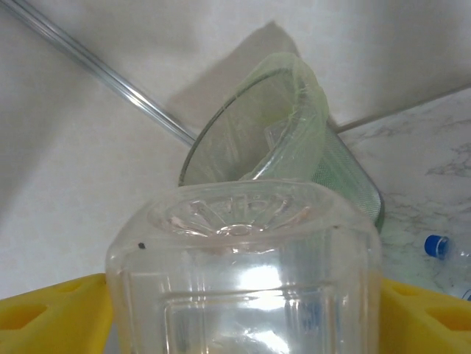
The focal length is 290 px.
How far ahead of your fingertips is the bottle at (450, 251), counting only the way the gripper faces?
244 millimetres along the approach axis.

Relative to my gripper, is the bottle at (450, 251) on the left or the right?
It's right for the bottle at (450, 251).

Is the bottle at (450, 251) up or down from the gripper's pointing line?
Move the gripper down.

